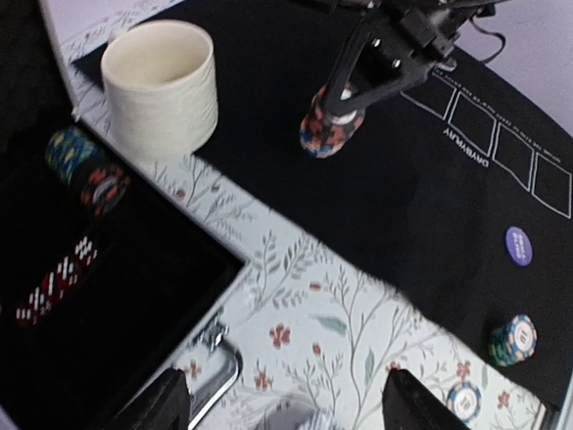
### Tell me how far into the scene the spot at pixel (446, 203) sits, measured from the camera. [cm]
approximately 31.8cm

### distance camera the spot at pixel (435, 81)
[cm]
approximately 41.8cm

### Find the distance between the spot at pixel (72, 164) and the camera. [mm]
approximately 215mm

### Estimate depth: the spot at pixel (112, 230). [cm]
approximately 22.5cm

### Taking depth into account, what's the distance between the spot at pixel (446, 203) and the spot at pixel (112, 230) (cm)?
approximately 30.9cm

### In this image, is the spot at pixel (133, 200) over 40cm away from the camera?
no

